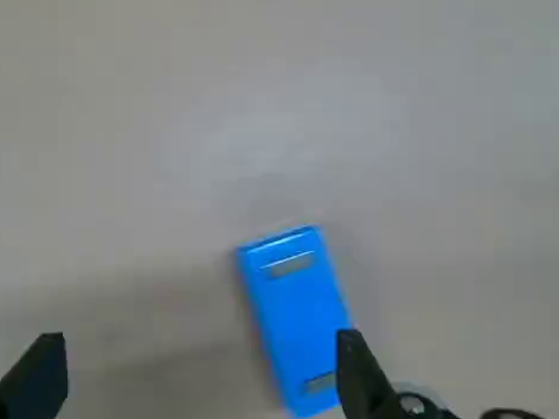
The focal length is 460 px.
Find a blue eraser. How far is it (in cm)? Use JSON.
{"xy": [288, 271], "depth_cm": 28.6}
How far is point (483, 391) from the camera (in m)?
0.315
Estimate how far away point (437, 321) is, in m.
0.317
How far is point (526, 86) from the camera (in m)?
0.332
